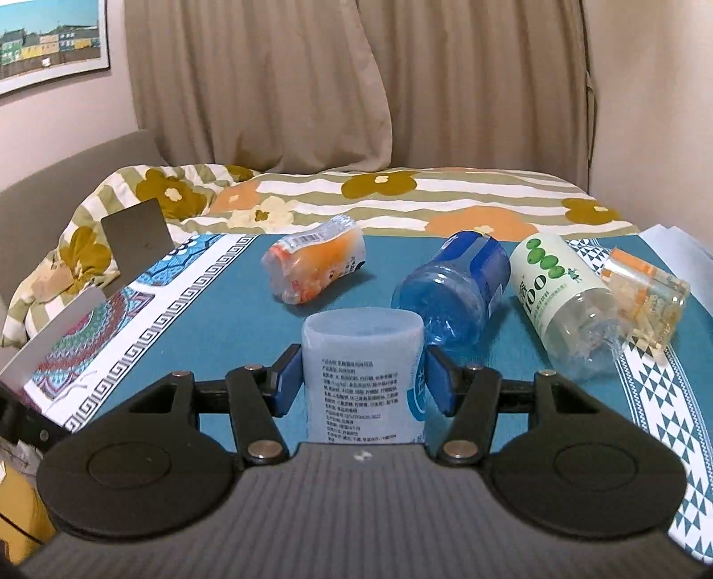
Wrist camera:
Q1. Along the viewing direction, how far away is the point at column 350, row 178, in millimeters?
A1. 1206 millimeters.

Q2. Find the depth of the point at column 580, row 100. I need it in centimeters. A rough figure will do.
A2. 103 centimeters.

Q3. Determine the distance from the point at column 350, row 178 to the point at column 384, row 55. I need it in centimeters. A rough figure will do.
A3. 58 centimeters.

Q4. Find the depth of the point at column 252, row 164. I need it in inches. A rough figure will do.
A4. 63 inches.

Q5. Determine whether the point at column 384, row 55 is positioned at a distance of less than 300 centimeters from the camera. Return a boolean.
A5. True

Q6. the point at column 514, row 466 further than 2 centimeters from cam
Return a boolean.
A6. True

